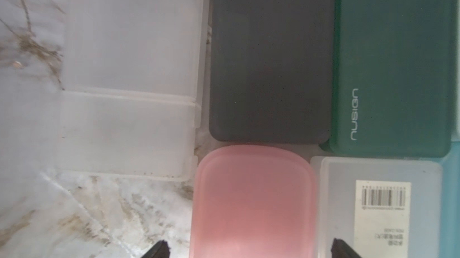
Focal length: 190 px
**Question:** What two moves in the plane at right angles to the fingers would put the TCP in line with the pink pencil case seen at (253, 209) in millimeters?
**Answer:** Right: 1 mm, up: 5 mm.

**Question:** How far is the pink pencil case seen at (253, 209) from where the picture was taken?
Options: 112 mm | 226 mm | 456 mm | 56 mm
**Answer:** 112 mm

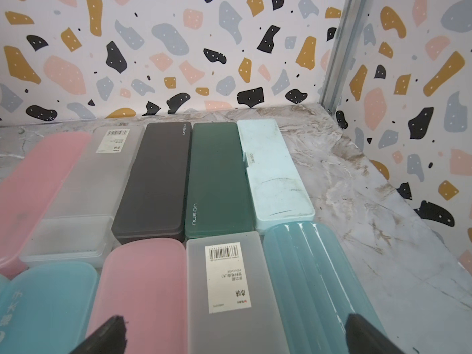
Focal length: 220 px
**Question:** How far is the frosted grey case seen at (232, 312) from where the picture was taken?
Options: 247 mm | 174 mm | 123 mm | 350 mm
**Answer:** 174 mm

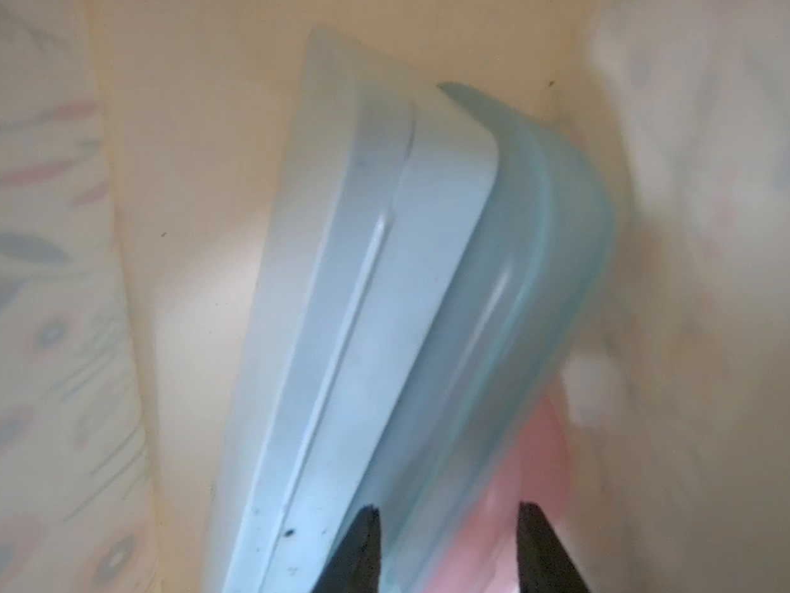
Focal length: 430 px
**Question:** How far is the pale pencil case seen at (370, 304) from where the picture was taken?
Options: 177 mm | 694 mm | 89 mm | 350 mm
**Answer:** 89 mm

